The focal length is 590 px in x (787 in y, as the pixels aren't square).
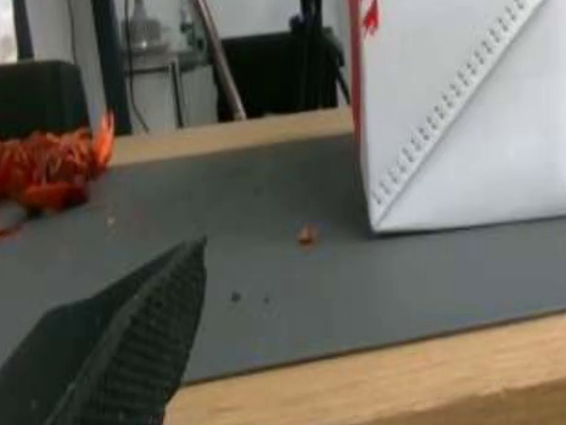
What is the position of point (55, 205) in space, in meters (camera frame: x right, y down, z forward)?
(-0.144, -0.003, 0.419)

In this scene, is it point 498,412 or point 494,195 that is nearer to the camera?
point 498,412

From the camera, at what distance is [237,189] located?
411 mm

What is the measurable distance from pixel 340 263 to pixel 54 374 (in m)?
0.17

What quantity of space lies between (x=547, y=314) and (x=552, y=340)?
0.59 inches

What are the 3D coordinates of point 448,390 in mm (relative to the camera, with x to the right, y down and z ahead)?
(44, 36, 152)

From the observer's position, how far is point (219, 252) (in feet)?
0.94

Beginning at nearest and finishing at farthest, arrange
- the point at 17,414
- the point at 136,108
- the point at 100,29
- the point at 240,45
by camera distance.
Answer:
the point at 17,414 < the point at 100,29 < the point at 136,108 < the point at 240,45

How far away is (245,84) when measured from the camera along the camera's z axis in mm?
2905

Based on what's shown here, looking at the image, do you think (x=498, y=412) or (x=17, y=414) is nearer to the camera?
(x=17, y=414)

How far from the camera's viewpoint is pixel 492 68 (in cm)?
24.6

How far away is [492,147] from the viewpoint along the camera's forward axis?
0.25 m

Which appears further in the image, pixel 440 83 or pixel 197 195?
pixel 197 195

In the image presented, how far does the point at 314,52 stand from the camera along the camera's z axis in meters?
2.23

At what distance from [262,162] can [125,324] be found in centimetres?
39.3

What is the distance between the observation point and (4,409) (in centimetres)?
8.1

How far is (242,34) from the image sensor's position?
9.531ft

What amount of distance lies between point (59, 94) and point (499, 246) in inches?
23.56

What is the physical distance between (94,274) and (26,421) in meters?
0.22

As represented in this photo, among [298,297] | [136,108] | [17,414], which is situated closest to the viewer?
[17,414]

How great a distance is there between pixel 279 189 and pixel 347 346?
0.709 feet

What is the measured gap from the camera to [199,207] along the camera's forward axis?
37.4cm

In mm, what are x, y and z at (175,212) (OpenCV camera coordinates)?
(-62, 0, 376)
